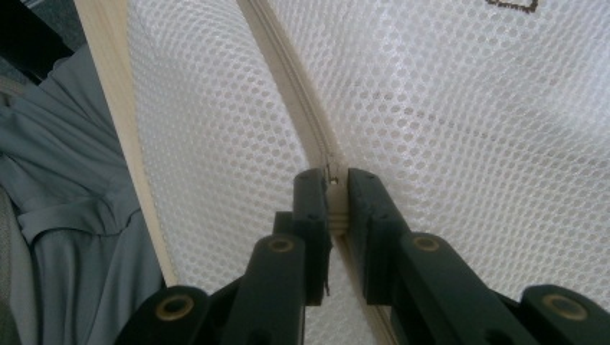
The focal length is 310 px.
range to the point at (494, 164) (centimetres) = 13
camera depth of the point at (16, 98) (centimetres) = 27
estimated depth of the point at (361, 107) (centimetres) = 10
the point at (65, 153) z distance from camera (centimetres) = 24
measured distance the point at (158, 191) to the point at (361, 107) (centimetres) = 10
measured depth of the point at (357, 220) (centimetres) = 8
